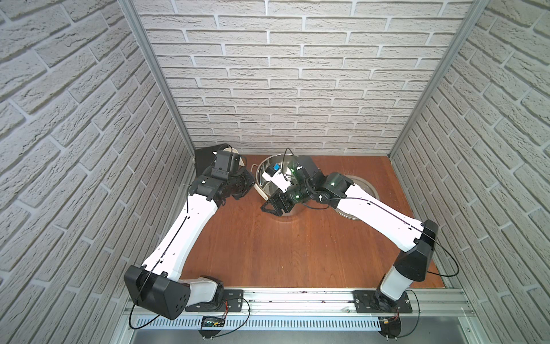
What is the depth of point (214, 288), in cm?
63.9
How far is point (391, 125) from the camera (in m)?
1.119
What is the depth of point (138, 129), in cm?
78.2
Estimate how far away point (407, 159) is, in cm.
113.4
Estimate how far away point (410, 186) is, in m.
1.101
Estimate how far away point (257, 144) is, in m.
1.223
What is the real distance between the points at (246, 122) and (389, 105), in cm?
72.6
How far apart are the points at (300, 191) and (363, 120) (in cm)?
70.2
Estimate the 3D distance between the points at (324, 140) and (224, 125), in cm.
56.3
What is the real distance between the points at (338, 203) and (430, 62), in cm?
80.3
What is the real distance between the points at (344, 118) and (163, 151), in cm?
90.4
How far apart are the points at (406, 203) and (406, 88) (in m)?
0.547
